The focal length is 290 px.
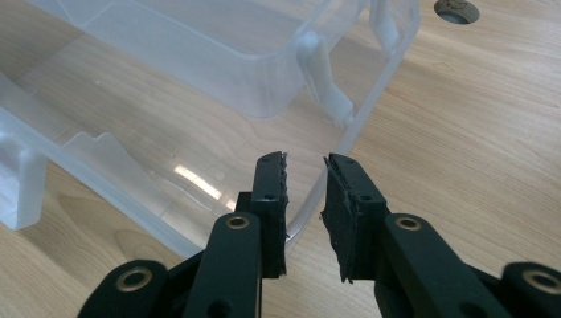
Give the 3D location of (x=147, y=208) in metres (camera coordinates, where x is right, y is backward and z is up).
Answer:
(-0.098, -0.212, -0.037)

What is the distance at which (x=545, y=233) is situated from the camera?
0.659 ft

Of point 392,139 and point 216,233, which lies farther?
point 392,139

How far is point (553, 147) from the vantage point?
23.5 cm

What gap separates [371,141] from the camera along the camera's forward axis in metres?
0.240

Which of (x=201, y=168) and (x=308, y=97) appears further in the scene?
(x=308, y=97)

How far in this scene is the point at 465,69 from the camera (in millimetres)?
280

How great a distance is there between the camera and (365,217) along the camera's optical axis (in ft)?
0.251

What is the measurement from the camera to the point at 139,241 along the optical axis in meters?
0.200

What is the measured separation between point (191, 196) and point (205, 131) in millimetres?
59

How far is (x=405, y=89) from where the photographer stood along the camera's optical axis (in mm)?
267

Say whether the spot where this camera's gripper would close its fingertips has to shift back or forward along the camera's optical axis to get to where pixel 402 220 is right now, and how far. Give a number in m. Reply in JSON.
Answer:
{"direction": "back", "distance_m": 0.039}

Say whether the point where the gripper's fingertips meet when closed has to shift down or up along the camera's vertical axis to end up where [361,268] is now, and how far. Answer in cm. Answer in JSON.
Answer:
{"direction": "down", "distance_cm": 2.4}

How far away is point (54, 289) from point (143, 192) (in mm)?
79

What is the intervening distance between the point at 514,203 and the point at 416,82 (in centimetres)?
12.9

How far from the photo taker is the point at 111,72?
280 millimetres

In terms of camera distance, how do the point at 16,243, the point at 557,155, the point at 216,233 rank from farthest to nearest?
the point at 557,155 → the point at 16,243 → the point at 216,233

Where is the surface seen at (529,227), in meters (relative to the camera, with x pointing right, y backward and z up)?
(0.178, -0.203, -0.049)

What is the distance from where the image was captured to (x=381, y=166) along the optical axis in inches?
8.98

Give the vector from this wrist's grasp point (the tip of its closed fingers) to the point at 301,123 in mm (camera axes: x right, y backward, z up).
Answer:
(9, -136, 37)

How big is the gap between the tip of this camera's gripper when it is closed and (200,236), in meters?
0.120

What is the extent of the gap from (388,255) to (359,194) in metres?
0.018

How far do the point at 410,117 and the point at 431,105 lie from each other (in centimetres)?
2.6

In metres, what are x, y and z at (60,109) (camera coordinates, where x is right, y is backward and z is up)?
(-0.199, -0.258, 0.045)

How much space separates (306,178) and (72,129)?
8.15 inches

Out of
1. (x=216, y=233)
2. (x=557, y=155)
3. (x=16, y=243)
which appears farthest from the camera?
(x=557, y=155)
